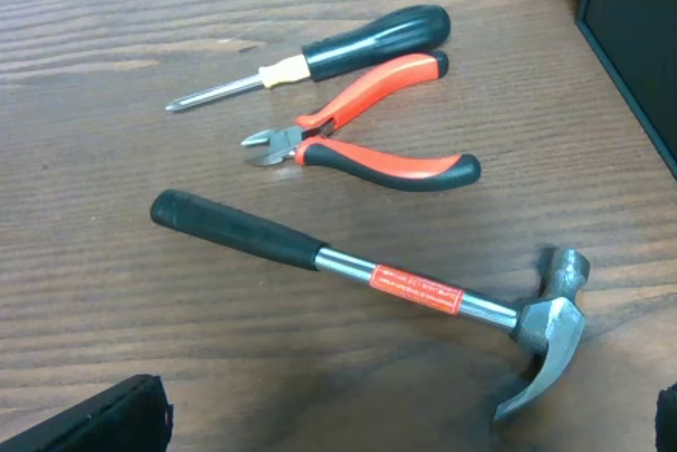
If x runs from the photo's left edge rightward, is the red-handled pliers at [303, 143]'s x minus the hammer at [543, 324]'s x positive?
Options: yes | no
no
Suppose the red-handled pliers at [303, 143] and the hammer at [543, 324] swapped positions. From the camera's view, which side of the red-handled pliers at [303, 143] would the hammer at [543, 324] sit on, left or right?
Options: left | right
left
